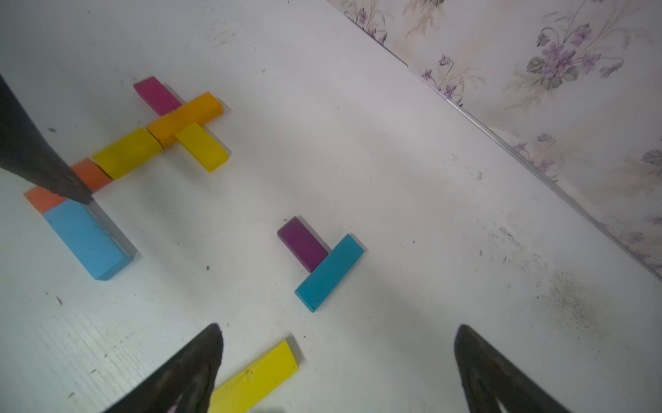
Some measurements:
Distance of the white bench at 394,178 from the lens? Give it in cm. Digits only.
35.8
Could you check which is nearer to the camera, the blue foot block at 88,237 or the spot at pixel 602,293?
blue foot block at 88,237
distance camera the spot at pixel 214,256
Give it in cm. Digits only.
26.0
